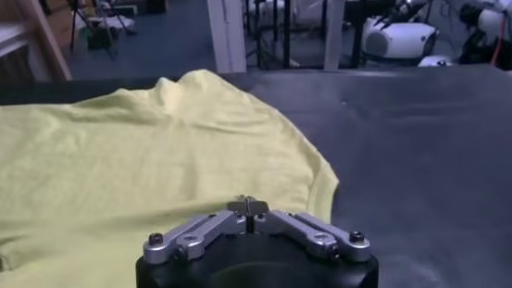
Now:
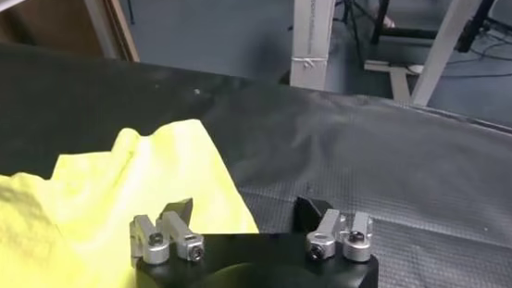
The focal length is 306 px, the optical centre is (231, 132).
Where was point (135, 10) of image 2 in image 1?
hidden
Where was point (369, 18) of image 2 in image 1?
[278, 62]
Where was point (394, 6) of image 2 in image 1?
[296, 52]
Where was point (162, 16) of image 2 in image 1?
hidden
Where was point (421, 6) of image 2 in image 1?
[316, 50]
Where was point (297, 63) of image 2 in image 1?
hidden
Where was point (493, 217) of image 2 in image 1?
[328, 102]
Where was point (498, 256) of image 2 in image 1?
[330, 113]
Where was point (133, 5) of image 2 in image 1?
hidden
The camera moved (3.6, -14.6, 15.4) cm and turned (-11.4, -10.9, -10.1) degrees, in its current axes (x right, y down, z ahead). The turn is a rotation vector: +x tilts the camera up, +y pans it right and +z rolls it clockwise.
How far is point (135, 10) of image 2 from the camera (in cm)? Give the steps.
In image 1: hidden, so can't triangulate
Depth ≈ 257.5 cm
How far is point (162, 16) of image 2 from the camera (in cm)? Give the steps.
In image 1: hidden, so can't triangulate
Depth ≈ 245.4 cm
